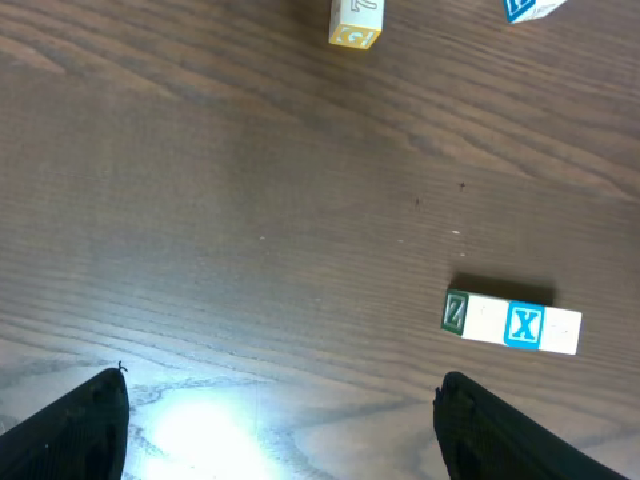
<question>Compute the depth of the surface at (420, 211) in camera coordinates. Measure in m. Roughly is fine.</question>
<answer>about 0.33 meters</answer>
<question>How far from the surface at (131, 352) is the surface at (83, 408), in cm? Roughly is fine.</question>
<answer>about 23 centimeters</answer>
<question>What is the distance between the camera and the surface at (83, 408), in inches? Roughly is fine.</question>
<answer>about 3 inches</answer>
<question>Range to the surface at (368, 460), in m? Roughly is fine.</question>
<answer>about 0.32 meters</answer>
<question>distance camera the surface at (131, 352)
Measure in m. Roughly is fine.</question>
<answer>about 0.28 meters</answer>
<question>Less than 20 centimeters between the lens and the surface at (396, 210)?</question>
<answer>no</answer>
